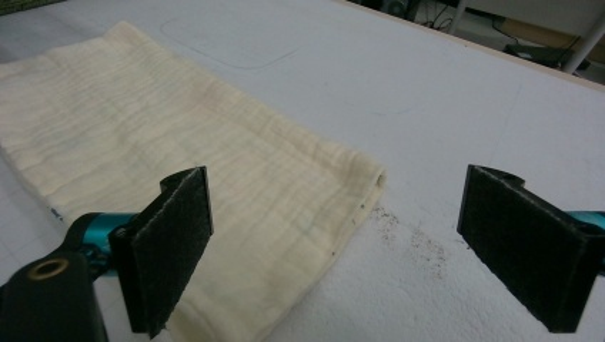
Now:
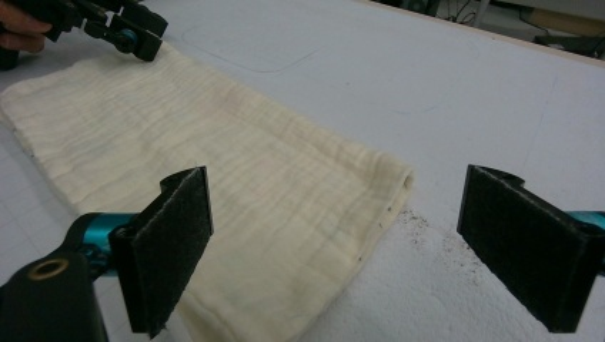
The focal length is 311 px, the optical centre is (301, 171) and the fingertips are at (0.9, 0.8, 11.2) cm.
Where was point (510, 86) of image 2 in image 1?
[479, 92]
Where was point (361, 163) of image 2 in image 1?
[336, 161]
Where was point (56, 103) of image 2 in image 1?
[25, 91]
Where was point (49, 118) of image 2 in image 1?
[17, 107]
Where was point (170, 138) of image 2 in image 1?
[147, 132]
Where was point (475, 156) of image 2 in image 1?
[445, 157]
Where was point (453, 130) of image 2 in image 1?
[424, 132]
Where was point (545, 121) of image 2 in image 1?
[510, 126]
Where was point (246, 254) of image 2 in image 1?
[223, 247]
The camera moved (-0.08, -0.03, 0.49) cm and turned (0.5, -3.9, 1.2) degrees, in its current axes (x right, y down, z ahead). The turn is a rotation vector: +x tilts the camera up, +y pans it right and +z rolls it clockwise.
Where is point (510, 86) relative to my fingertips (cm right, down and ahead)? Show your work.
Same point in image 1: (479, 92)
Lens distortion: small
Without the rotation = (479, 92) rotated by (-0.5, 3.9, -1.2) degrees = (506, 87)
Parallax in x = 506 - 510 = -4 px, too small to triangulate
Estimated depth ~ 27.5 cm
Right of the camera ~ 18.7 cm
Down from the camera ~ -7.7 cm
Offset = (right, down, depth) - fingertips = (18.7, -7.7, 27.5) - (0.9, 0.8, 11.2) = (17.8, -8.5, 16.3) cm
Would closing now pinch that exact spot? no
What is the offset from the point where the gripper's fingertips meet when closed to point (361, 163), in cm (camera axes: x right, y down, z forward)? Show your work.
Same point in image 1: (336, 161)
Lens distortion: small
Without the rotation = (336, 161) rotated by (-0.5, 3.9, -1.2) degrees = (357, 163)
Parallax in x = 357 - 361 = -4 px, too small to triangulate
Estimated depth ~ 20.3 cm
Right of the camera = (x - centre x) * depth / focal length = (361 - 301) * 20.3 / 311 = 3.9 cm
Down from the camera = (y - centre y) * depth / focal length = (163 - 171) * 20.3 / 311 = -0.5 cm
Offset = (right, down, depth) - fingertips = (3.9, -0.5, 20.3) - (0.9, 0.8, 11.2) = (3.0, -1.3, 9.1) cm
Would closing now pinch that exact spot? no
